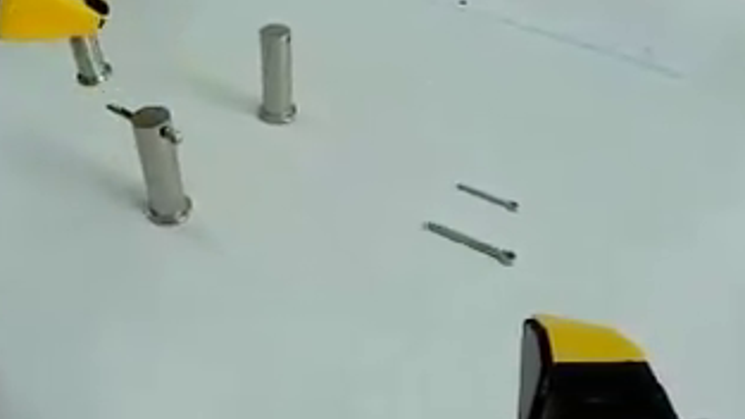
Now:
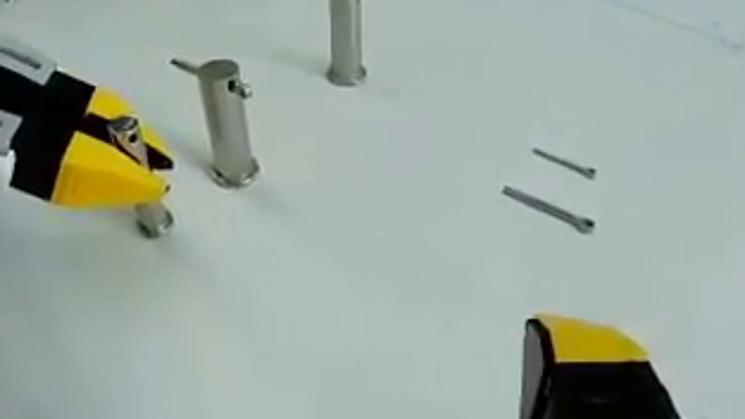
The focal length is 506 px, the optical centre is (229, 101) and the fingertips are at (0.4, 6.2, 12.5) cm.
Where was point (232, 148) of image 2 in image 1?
[165, 189]
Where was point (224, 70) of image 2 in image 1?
[156, 117]
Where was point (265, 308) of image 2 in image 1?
[200, 340]
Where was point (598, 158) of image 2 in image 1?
[522, 190]
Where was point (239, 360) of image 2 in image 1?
[178, 390]
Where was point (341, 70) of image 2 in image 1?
[272, 108]
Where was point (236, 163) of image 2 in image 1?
[170, 202]
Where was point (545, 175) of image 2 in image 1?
[468, 209]
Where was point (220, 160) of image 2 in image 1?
[154, 200]
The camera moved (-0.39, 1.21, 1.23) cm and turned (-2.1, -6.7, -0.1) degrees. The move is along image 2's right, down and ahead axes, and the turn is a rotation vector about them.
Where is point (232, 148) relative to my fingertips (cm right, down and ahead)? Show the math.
Same point in image 1: (165, 189)
Lens distortion: small
With the camera's turn undone = (165, 189) rotated by (2.1, 6.7, 0.1) degrees = (225, 169)
Disparity in y = 169 - 148 = 21 px
Pixels from centre = 169 - 101 = 68 px
Depth = (focal length * move down - pixels from centre * move ahead) / disparity = (506 * 1.21 - 68 * 1.23) / 21 = (612.26 - 83.64) / 21 = 528.62 / 21 = 25.2 cm
Right of the camera = (x - centre x) * depth / focal length = (232 - 229) * 25.2 / 506 = 0.1 cm
Down from the camera = (y - centre y) * depth / focal length = (148 - 101) * 25.2 / 506 = 2.3 cm
From the fingertips = (right, down, depth) - fingertips = (0.1, 2.3, 25.2) - (0.4, 6.2, 12.5) = (-0.3, -3.9, 12.7) cm
Is that point where the fingertips would close? no
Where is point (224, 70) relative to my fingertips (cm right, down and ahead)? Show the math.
Same point in image 1: (156, 117)
Lens distortion: small
With the camera's turn undone = (156, 117) rotated by (2.1, 6.7, 0.1) degrees = (216, 98)
Disparity in y = 98 - 70 = 28 px
Pixels from centre = 98 - 101 = -3 px
Depth = (focal length * move down - pixels from centre * move ahead) / disparity = (506 * 1.21 - (-3) * 1.23) / 28 = (612.26 - (-3.69)) / 28 = 615.95 / 28 = 22.0 cm
Right of the camera = (x - centre x) * depth / focal length = (224 - 229) * 22.0 / 506 = -0.2 cm
Down from the camera = (y - centre y) * depth / focal length = (70 - 101) * 22.0 / 506 = -1.3 cm
From the fingertips = (right, down, depth) - fingertips = (-0.2, -1.3, 22.0) - (0.4, 6.2, 12.5) = (-0.6, -7.5, 9.5) cm
Is that point where the fingertips would close? no
